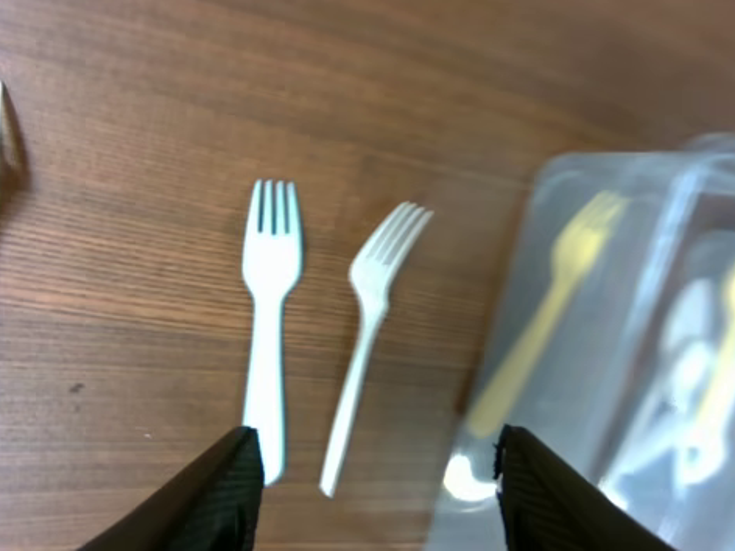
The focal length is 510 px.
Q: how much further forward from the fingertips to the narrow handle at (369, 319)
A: 157 mm.
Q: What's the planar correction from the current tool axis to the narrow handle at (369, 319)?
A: Left: 8 mm, down: 67 mm.
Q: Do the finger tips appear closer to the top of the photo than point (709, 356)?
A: No.
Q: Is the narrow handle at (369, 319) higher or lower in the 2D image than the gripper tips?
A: Higher.
